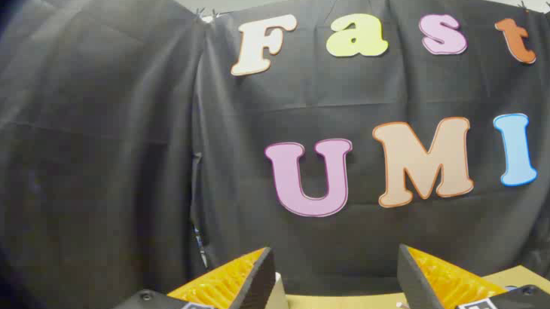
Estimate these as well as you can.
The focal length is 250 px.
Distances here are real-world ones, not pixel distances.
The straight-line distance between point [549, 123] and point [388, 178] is 789 millimeters.
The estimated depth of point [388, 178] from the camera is 710 millimeters.
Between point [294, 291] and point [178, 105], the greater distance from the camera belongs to point [178, 105].
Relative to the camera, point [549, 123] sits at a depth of 513 millimeters.
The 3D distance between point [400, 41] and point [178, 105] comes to 885 millimeters.
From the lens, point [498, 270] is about 533 millimeters away.
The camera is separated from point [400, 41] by 748 millimeters.
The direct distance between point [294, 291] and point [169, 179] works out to 623 millimeters.
